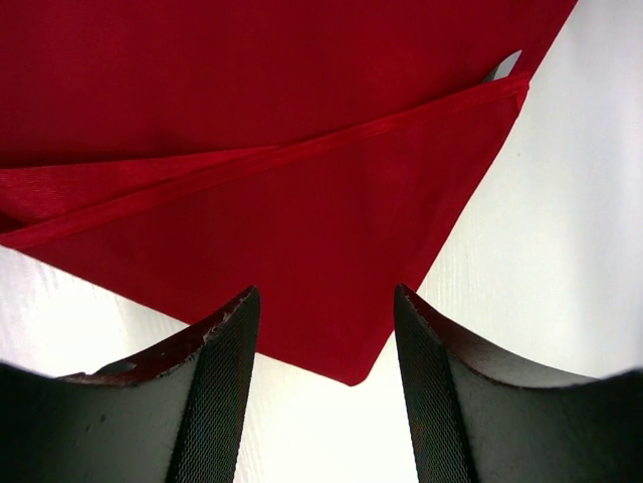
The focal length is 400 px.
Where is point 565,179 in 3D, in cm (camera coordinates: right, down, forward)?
(17.9, -4.8, 29.4)

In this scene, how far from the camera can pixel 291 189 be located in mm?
215

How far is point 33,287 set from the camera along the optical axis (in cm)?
18.0

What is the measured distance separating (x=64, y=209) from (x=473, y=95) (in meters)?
0.23

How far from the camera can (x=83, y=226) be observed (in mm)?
181

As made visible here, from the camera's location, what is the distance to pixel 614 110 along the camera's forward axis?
0.983 feet

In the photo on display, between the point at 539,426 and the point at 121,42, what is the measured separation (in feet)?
0.67

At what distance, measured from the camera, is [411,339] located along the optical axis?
117 mm

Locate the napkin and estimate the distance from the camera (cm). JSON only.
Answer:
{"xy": [302, 101], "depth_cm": 20.8}

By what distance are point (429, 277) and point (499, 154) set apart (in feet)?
0.32

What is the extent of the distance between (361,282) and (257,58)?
0.448ft

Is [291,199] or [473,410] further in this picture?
[291,199]

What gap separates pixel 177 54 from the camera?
7.16 inches

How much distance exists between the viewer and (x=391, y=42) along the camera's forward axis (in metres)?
0.22

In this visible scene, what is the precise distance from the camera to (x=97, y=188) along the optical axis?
0.18m

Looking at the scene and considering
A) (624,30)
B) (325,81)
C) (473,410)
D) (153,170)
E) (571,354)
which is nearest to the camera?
(473,410)

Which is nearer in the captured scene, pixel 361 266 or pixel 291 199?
pixel 291 199

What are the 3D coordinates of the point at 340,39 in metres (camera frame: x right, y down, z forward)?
(0.007, -0.108, 0.208)
